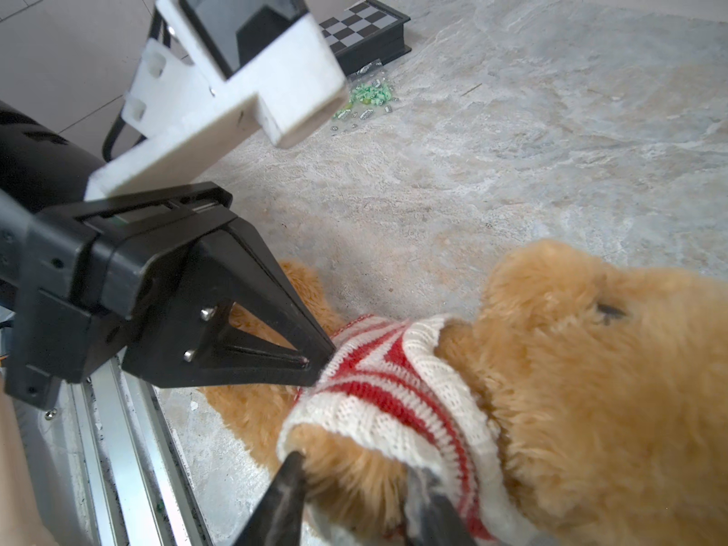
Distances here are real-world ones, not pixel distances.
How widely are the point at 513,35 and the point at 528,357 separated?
1.673 feet

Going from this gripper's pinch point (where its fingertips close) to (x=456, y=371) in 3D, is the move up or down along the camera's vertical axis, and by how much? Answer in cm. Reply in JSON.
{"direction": "up", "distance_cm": 2.5}

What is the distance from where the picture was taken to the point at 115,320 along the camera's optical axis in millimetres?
91

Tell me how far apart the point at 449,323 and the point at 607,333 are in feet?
0.168

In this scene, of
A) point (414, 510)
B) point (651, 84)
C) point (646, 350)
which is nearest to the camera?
point (414, 510)

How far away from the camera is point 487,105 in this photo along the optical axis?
0.390m

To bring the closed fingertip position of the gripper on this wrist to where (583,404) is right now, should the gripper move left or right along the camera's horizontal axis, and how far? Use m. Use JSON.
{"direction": "right", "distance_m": 0.077}

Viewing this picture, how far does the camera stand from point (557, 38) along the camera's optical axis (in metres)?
0.436

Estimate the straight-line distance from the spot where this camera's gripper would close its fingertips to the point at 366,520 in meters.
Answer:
0.015

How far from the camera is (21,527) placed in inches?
7.18

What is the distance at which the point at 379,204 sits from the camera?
334 mm

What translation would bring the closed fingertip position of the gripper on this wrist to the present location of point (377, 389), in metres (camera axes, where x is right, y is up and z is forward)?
(0.010, 0.022, 0.003)

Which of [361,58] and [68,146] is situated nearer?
[68,146]

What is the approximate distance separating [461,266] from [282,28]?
0.732 ft

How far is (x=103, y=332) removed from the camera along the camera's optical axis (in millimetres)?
87

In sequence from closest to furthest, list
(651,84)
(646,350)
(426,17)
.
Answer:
(646,350), (651,84), (426,17)

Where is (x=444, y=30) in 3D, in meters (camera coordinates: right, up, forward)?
(0.123, 0.349, 0.507)

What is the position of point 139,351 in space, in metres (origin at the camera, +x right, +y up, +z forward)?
(-0.087, -0.029, 0.113)

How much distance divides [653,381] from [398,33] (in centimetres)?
52.0

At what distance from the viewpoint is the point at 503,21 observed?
0.487 metres

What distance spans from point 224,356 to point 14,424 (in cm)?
28.2

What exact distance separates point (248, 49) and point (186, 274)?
69mm

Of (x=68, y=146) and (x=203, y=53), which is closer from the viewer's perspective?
(x=203, y=53)

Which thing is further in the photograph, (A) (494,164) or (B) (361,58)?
(B) (361,58)

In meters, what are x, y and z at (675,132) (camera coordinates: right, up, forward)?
(0.292, 0.123, 0.315)

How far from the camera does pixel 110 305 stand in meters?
0.082

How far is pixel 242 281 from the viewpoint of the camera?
0.361 ft
